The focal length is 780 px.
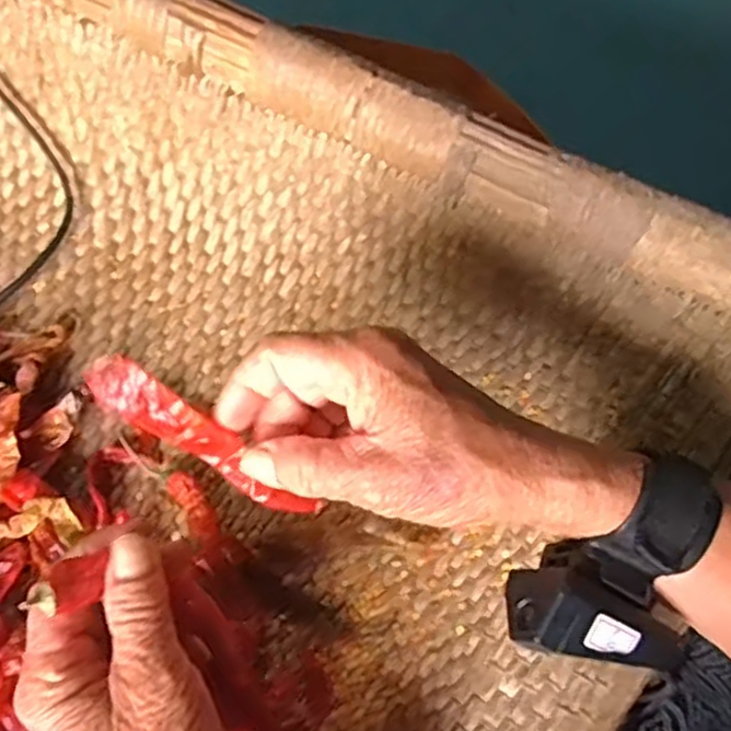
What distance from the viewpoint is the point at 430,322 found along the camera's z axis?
425 millimetres

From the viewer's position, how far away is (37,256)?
47.8 cm

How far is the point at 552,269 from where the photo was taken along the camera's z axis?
0.402 m

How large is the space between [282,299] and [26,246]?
0.560 feet

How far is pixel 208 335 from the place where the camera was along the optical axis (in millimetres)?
443

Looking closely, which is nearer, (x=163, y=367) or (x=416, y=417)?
(x=416, y=417)

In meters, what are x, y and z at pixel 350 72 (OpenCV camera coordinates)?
(-0.008, -0.149, 0.397)

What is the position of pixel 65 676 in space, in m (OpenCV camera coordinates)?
(-0.106, 0.110, 0.276)

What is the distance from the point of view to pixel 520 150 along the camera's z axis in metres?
0.385

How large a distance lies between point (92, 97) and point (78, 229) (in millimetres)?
79

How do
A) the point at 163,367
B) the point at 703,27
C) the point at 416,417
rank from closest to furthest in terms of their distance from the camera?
the point at 416,417
the point at 163,367
the point at 703,27

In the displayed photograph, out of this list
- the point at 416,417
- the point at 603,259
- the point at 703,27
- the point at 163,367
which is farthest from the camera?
the point at 703,27

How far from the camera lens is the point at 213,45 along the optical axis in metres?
0.416

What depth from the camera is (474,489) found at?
0.906ft

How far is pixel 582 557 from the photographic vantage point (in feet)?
1.010

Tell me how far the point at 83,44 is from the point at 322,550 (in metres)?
0.320

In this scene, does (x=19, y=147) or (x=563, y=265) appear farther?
(x=19, y=147)

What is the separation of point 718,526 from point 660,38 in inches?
58.00

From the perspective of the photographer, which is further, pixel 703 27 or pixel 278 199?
pixel 703 27

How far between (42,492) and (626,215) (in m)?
0.317

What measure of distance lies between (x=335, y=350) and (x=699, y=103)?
1.525m

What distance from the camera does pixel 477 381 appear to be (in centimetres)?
41.1

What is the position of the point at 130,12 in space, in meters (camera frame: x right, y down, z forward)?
(-0.127, -0.191, 0.421)
